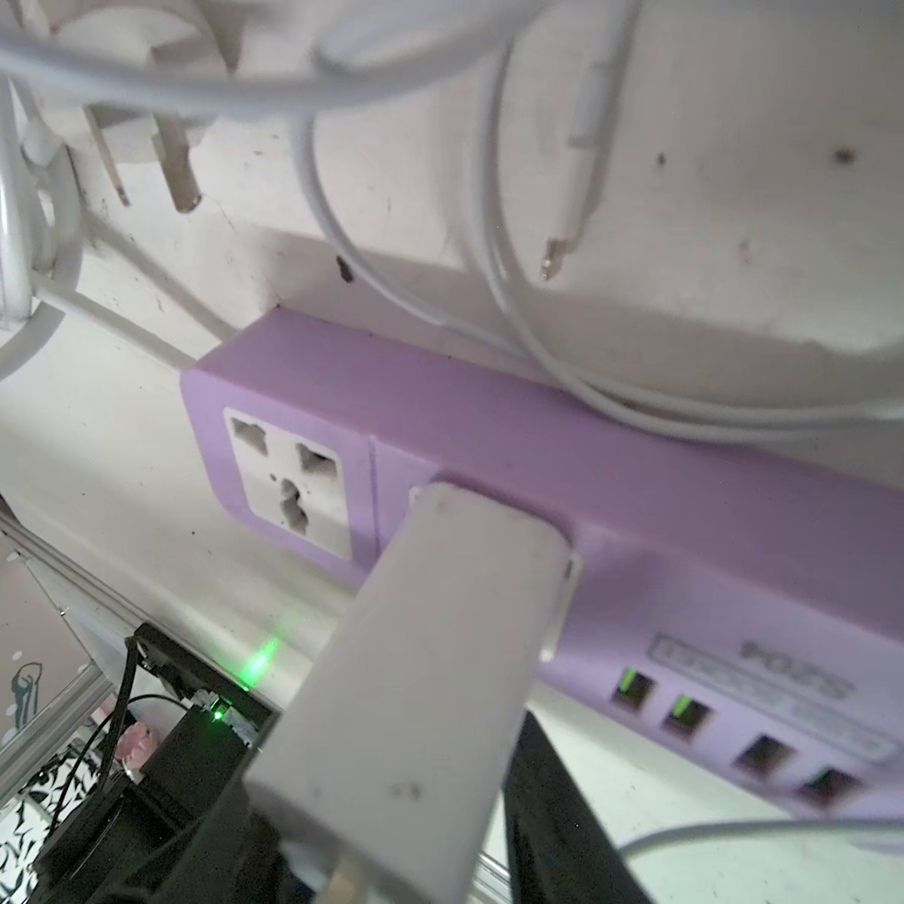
Question: So is the purple power strip @ [697, 532] left of the fingers, or right of them?
Answer: right

Question: In the gripper's own coordinates, how far up or down is the purple power strip @ [697, 532] from its approach axis? Give it in mm. No need to be exact. Digits only. Count down as positive.
Answer: -44

